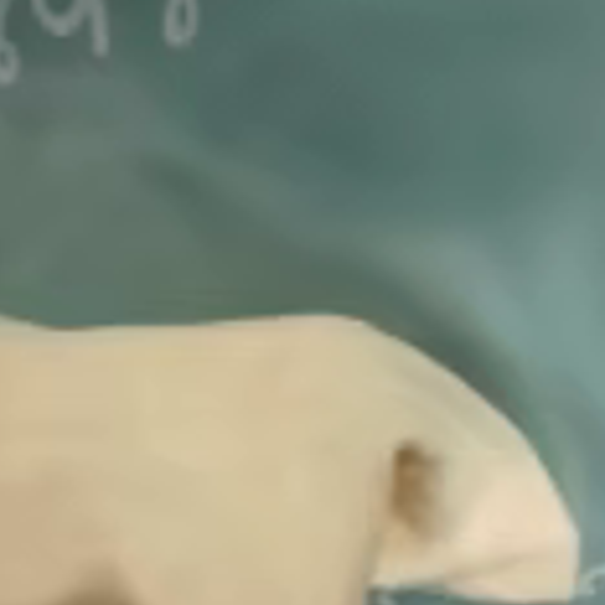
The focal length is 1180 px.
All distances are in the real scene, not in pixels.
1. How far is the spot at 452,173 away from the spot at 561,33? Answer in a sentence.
The distance from the spot at 452,173 to the spot at 561,33 is 26 mm.
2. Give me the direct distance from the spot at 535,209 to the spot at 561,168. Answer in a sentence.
Measured in 3D, the distance from the spot at 535,209 to the spot at 561,168 is 8 mm.
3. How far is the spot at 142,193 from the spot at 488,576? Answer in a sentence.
As the crow flies, the spot at 142,193 to the spot at 488,576 is 89 mm.
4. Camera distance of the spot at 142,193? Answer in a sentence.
The spot at 142,193 appears at a camera distance of 194 mm.
